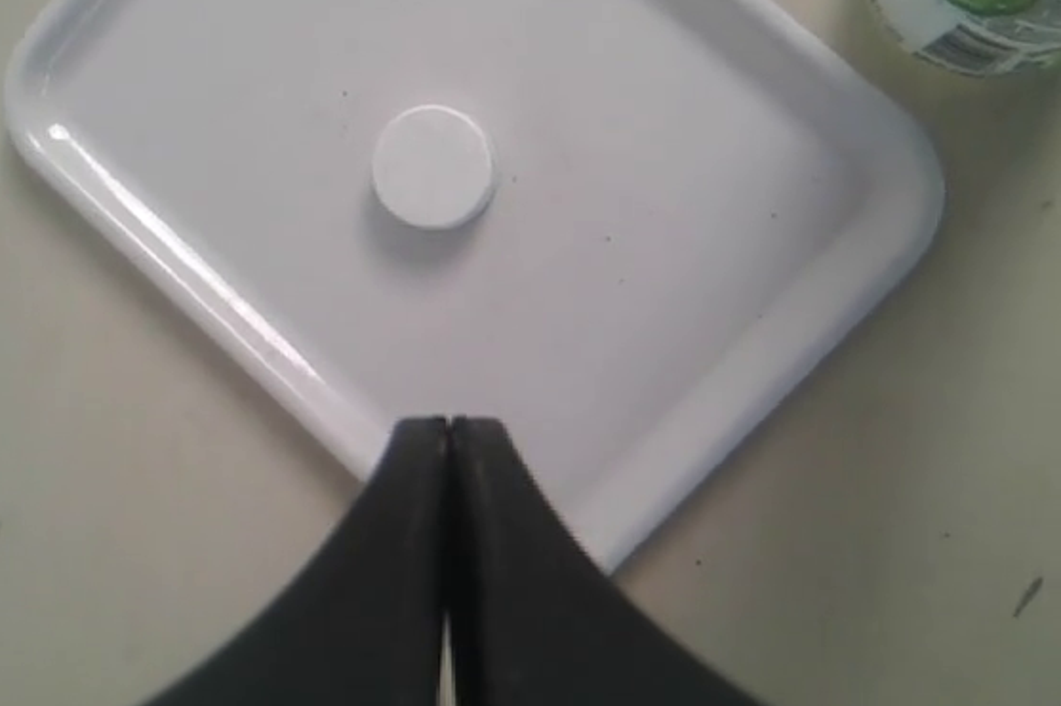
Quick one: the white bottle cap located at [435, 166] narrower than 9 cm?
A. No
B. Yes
B
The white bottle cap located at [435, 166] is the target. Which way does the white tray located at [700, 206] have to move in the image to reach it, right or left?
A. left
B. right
A
